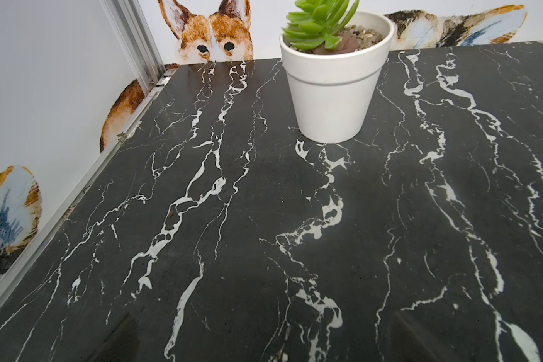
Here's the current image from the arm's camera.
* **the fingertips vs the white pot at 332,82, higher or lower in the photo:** lower
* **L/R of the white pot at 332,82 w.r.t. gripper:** right
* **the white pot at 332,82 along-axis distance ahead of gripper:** 0.150m
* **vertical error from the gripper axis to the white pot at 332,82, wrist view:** 0.059m up
